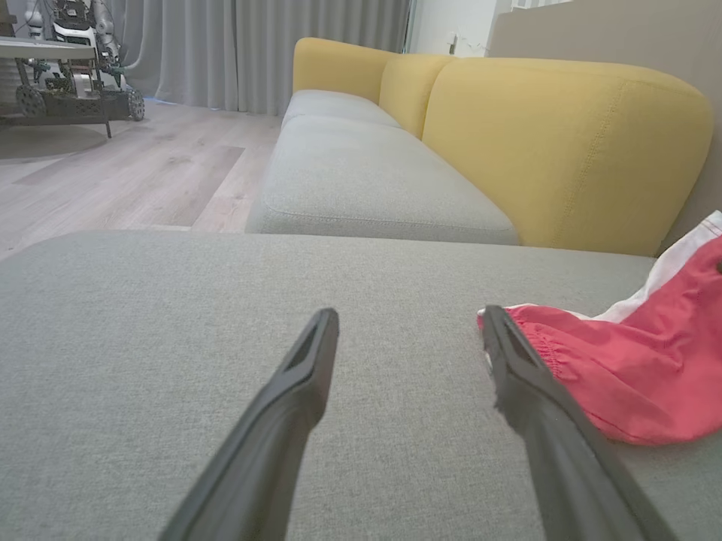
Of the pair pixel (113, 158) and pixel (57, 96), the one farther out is pixel (57, 96).
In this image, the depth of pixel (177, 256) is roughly 43.6 centimetres.
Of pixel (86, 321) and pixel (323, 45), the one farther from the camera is pixel (323, 45).
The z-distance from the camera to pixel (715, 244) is 29.7 centimetres.
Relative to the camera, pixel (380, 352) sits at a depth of 31.7 centimetres.
